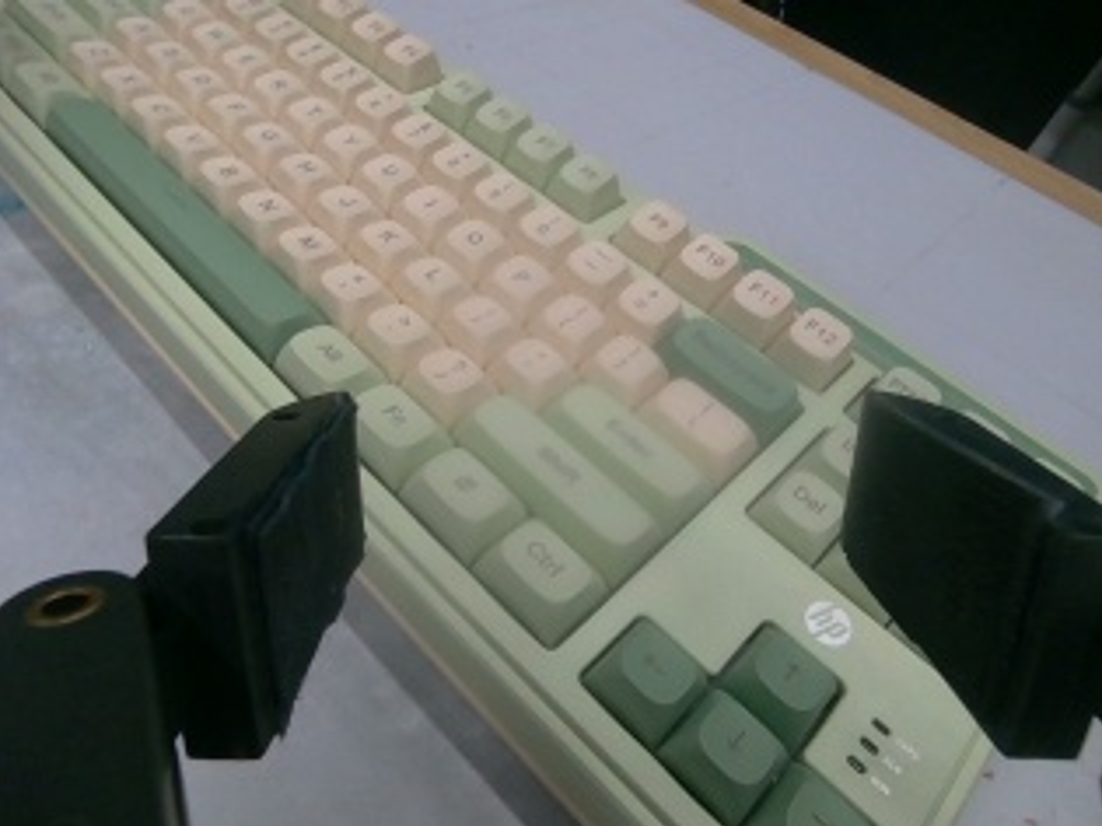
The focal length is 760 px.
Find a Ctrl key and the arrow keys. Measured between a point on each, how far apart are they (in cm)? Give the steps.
Ctrl key: at (540, 568), depth: about 15.1 cm
Arrow keys: at (715, 698), depth: about 14.1 cm
Gap across the image: about 4.0 cm
Depth gap = 15.1 - 14.1 = 1.0 cm
Total distance = sqrt(gap across the image^2 + depth gap^2) = sqrt(4.0^2 + 1.0^2) = 4.1 cm
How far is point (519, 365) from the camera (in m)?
0.184
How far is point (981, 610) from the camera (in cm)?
7.7
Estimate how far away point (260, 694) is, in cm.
7.0
